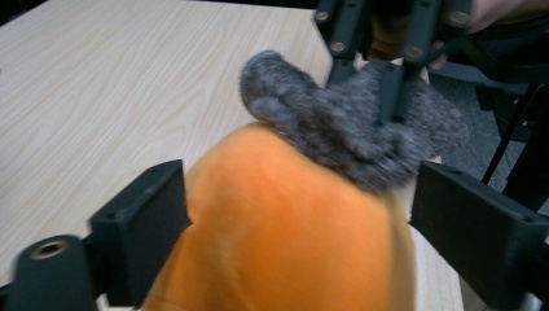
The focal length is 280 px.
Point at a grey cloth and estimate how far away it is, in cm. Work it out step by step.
Position in the image: (323, 118)
Edge pixels: (319, 164), (379, 62)
Size in pixels = √((379 - 319)² + (164 - 62)²) = 118 px
Physical size ≈ 5.5 cm
Depth = focal length × physical size / size in pixels = 280 × 5.5 / 118 = 13.1 cm
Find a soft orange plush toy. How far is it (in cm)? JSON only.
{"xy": [295, 242], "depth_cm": 11.3}
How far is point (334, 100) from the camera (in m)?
0.12
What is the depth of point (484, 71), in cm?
27.6
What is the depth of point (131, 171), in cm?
23.7
